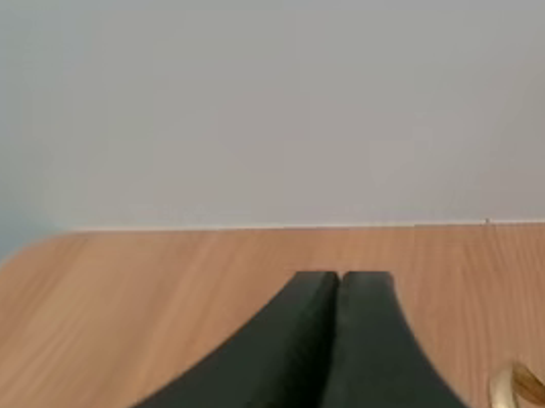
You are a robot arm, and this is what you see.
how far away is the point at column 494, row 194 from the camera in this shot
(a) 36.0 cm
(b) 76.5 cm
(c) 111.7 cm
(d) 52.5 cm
(d) 52.5 cm

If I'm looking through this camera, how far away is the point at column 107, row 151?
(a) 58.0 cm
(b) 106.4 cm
(a) 58.0 cm

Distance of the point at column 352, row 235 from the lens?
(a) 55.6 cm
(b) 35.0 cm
(a) 55.6 cm

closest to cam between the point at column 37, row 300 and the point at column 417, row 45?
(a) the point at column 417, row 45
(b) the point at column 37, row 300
(a) the point at column 417, row 45

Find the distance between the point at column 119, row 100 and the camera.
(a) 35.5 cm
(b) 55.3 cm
(b) 55.3 cm

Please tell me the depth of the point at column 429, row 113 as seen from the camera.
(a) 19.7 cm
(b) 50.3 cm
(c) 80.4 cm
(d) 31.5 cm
(b) 50.3 cm

